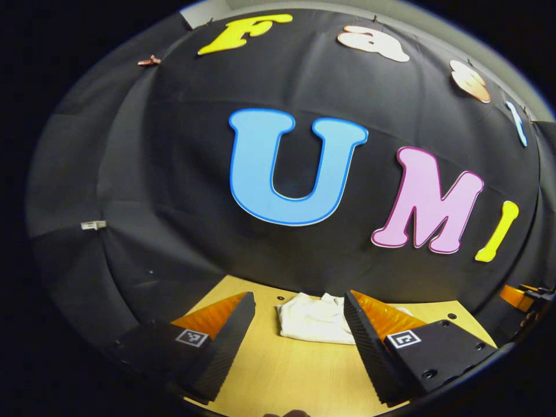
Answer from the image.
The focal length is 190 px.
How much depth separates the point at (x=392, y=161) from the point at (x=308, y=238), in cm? ~11.4cm.
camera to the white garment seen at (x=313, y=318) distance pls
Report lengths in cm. ~47.4cm.
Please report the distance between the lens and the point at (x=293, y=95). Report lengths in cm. ~38.1cm.
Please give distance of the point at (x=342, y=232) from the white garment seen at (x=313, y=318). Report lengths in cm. ~32.6cm.
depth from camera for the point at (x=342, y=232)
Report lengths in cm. ~45.9cm.
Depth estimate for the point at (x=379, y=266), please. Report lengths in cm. ~47.0cm.
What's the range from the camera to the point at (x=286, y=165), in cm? ~43.1cm.
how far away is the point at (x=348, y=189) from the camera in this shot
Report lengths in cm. ~41.9cm.
